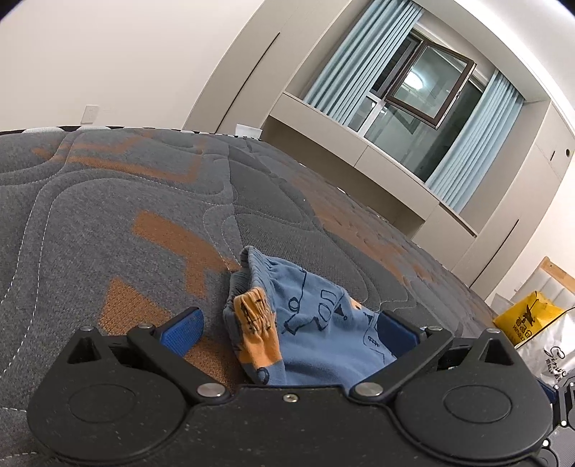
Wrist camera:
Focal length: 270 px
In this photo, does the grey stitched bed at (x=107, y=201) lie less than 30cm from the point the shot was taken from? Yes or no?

yes

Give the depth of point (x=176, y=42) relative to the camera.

About 108.4cm from the camera.

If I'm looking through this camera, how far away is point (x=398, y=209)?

That's 214.8cm.

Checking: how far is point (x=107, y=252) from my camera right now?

Depth: 14.7cm.

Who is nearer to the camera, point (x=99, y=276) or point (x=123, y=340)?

Point (x=123, y=340) is closest.

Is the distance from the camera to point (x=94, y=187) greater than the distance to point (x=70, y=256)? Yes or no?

yes

